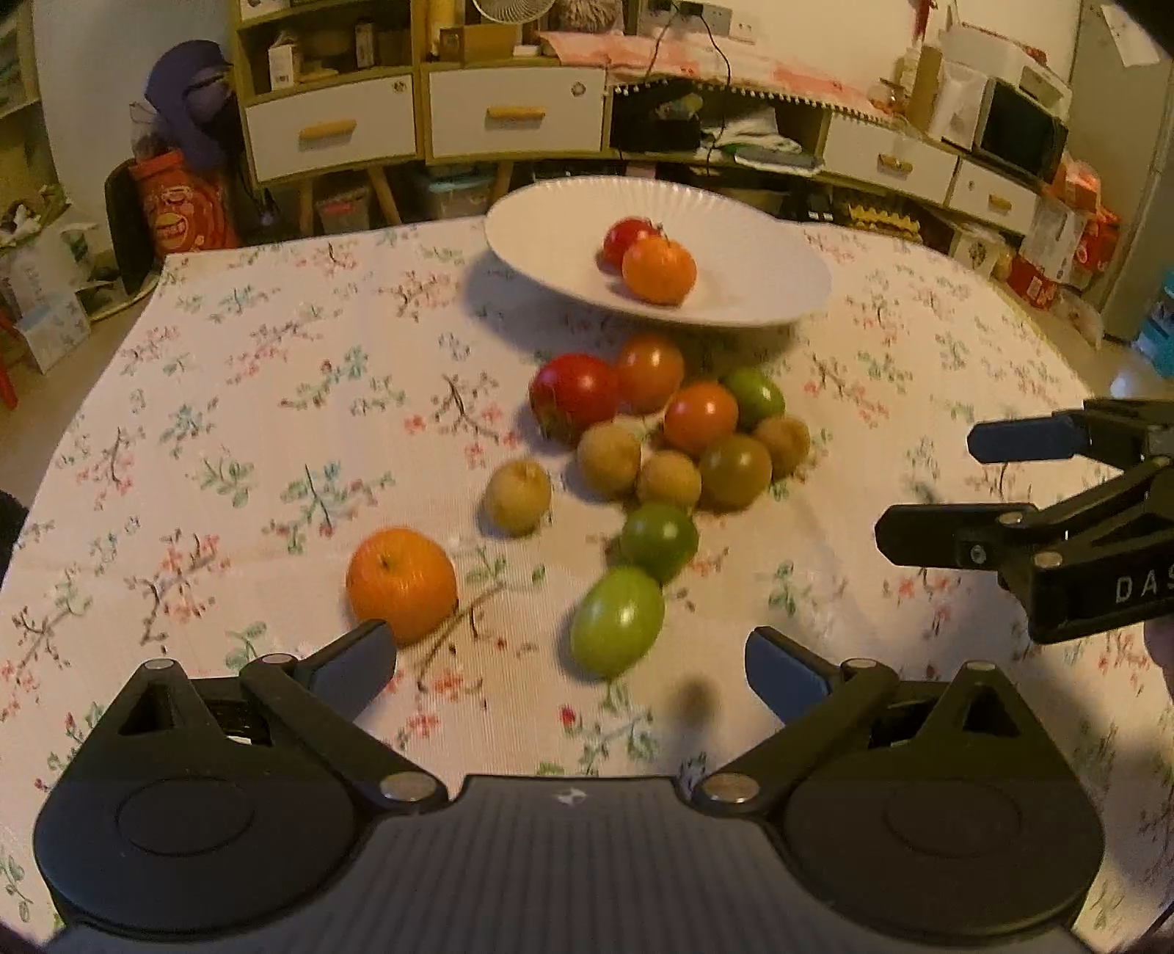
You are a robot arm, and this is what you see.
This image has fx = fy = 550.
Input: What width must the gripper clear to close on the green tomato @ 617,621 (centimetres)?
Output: Roughly 2.6 cm.
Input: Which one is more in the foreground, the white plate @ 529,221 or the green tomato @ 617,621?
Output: The green tomato.
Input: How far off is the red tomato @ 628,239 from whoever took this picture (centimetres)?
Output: Roughly 30.4 cm.
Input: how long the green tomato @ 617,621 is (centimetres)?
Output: Roughly 3.7 cm.
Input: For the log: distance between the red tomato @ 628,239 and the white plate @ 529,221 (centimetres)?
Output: Roughly 6.3 cm.
